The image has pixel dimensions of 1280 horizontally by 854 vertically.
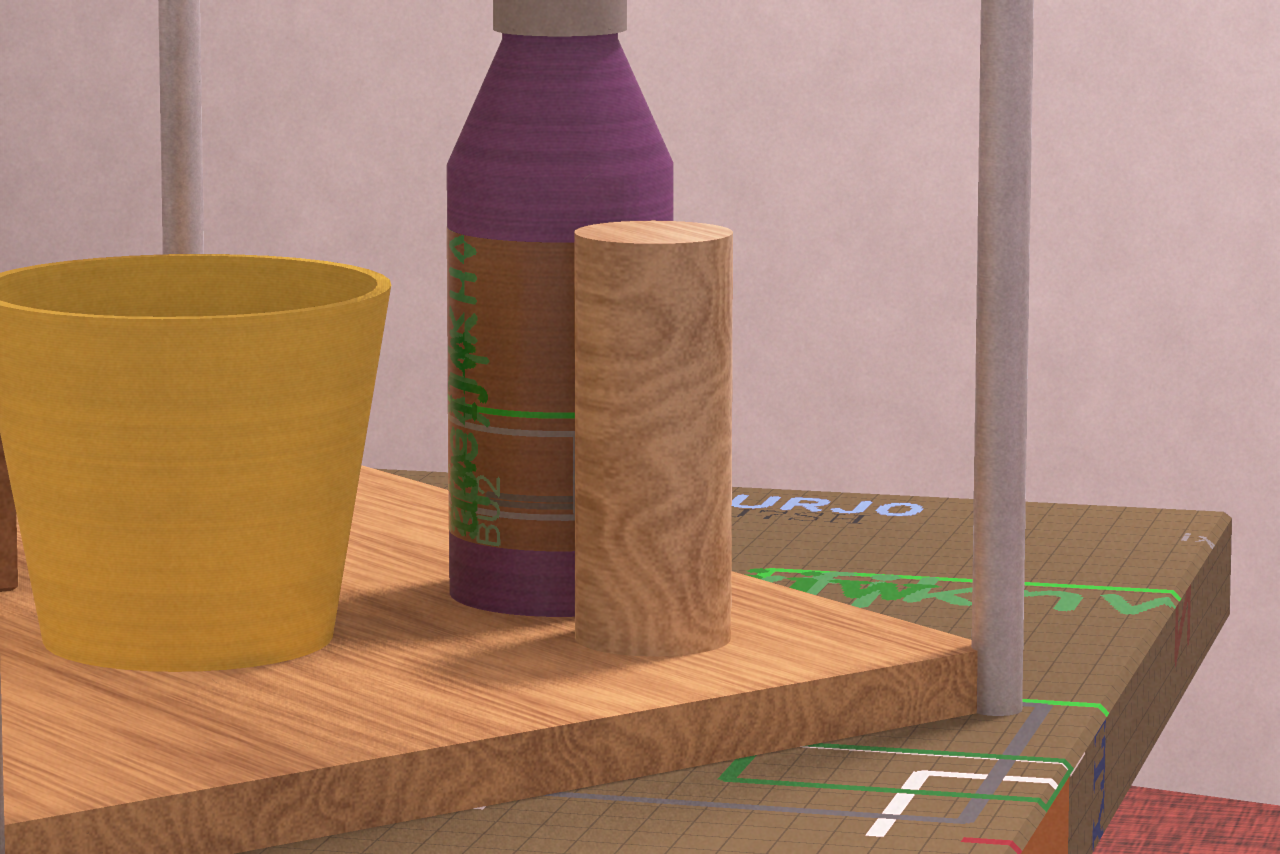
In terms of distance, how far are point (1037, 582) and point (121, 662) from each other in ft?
0.841

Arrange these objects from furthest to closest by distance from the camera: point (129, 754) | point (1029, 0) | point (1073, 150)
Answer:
1. point (1073, 150)
2. point (1029, 0)
3. point (129, 754)

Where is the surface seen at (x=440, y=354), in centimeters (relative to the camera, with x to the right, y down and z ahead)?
(-15.4, -5.6, 364.2)

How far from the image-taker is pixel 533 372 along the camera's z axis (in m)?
1.048

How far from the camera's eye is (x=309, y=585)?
1015mm

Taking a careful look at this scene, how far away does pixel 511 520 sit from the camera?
1.056 metres

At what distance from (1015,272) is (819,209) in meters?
2.461

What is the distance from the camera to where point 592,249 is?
101.1 centimetres

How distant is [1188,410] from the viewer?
3.353m

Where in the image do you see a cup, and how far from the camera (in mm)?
(187, 451), 990 mm

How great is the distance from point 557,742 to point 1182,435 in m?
2.430

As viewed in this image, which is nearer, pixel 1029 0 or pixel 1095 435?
pixel 1029 0

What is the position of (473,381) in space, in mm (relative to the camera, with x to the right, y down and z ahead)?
(-37, -10, 1057)

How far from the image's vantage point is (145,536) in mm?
996

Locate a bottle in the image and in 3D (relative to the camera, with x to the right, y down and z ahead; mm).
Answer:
[515, 286], at (-28, -31, 1046)

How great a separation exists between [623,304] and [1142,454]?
7.859 ft

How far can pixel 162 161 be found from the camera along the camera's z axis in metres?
1.284

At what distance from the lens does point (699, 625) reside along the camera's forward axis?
102.3cm

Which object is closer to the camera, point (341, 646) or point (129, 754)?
point (129, 754)
